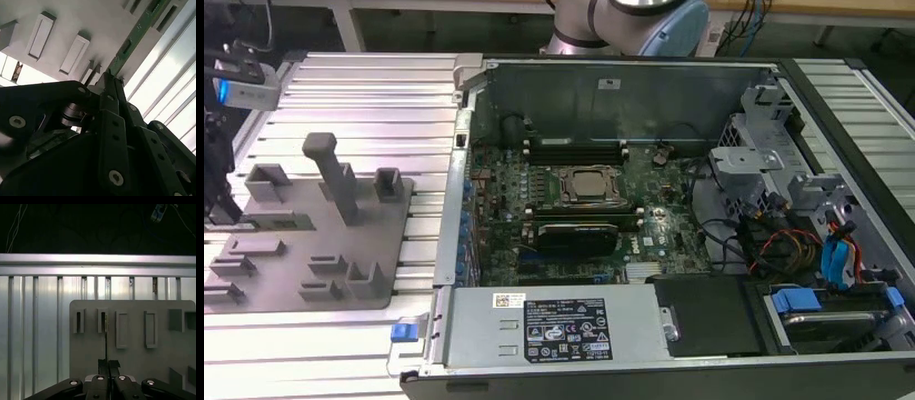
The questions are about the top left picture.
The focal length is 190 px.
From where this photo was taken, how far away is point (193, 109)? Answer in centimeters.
29.2 cm

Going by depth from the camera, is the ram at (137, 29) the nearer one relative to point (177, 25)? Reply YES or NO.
YES

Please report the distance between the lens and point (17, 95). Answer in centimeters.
8.7 cm

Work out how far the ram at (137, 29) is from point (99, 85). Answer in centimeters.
5.8 cm

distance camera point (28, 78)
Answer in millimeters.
276 mm

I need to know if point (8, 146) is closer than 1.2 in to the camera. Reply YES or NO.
NO

